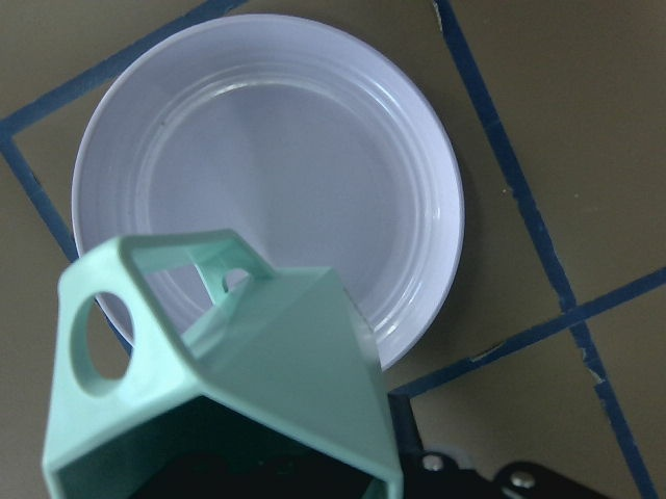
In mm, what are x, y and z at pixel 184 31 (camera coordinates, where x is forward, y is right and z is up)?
(228, -72, 104)

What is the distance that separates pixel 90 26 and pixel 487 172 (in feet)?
0.738

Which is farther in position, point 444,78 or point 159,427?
point 444,78

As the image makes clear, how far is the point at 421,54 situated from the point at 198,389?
0.698 feet

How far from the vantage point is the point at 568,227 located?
271mm

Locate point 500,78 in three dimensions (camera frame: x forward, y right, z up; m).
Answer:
(0.254, 0.086, 0.091)

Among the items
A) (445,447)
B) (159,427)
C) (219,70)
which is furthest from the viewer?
(445,447)

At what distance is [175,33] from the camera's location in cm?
25.2

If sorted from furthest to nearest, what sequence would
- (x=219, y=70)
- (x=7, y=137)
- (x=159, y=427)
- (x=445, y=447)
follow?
1. (x=445, y=447)
2. (x=7, y=137)
3. (x=219, y=70)
4. (x=159, y=427)

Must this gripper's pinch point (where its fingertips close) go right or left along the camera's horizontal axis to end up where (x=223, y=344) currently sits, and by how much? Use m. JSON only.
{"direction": "left", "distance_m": 0.041}

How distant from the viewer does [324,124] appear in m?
0.255

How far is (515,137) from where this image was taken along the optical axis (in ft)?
0.855

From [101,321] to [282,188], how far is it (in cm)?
13.7

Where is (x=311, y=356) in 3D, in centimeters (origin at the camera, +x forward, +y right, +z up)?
(13.7, -0.7, -3.0)

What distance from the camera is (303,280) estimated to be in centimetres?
19.6

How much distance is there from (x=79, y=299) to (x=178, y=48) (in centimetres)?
15.3

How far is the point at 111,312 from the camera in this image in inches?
10.13

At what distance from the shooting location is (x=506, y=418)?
0.298 metres

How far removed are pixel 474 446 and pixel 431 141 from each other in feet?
0.628

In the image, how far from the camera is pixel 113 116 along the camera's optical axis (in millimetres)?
240

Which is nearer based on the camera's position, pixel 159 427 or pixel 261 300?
pixel 159 427

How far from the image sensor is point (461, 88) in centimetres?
25.5

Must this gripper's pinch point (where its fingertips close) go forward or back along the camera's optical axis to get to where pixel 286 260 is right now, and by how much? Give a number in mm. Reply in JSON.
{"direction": "forward", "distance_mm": 111}

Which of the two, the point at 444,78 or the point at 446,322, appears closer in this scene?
the point at 444,78

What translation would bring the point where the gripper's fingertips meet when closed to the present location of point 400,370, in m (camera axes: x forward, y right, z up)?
(0.132, 0.026, -0.015)

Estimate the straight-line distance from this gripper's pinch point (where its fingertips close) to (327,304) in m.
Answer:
0.044

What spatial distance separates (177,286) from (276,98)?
0.117m
